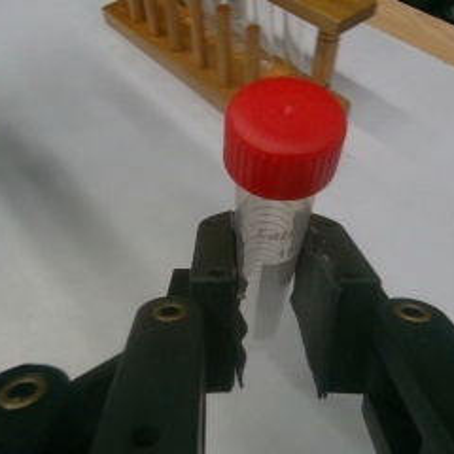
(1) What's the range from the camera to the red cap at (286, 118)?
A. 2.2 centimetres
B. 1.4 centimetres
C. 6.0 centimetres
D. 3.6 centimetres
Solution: C
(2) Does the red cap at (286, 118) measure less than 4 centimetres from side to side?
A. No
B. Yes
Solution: B
